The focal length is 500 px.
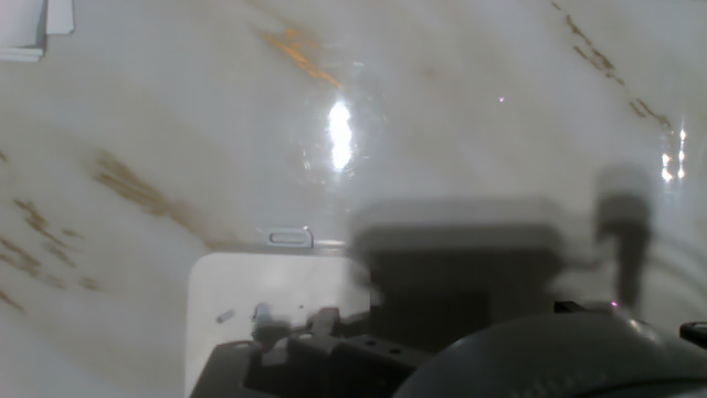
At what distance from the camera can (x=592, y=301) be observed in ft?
0.766

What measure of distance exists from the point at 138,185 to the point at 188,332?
7.2cm

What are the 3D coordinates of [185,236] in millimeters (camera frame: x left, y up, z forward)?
(80, -16, 228)

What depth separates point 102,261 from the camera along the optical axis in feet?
0.744

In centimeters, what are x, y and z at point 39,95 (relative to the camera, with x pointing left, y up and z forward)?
(14.3, 4.7, 22.3)

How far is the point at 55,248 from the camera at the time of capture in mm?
226

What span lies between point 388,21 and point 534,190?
0.102 m

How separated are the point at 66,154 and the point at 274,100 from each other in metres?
0.096

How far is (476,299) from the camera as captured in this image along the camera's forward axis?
232mm

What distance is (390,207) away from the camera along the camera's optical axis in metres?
0.230

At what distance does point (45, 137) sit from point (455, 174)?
185 millimetres

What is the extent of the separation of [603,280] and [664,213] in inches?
1.65

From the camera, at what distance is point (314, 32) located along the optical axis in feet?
0.743

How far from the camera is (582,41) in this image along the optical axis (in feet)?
0.756

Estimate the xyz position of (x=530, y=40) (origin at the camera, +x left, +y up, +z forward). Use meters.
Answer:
(-0.078, 0.074, 0.230)

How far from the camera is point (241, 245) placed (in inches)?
9.00

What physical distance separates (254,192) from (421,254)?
0.268 feet

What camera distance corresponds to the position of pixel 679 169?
234 millimetres
